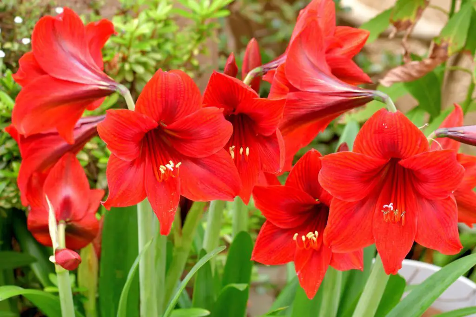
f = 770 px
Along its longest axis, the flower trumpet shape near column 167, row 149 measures 14.2 cm.
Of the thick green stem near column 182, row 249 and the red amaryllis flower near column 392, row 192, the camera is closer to the red amaryllis flower.
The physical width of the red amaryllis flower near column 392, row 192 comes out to 12.0 cm.
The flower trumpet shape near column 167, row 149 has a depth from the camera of 69.7 cm.
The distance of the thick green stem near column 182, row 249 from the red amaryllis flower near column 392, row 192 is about 27.9 cm.
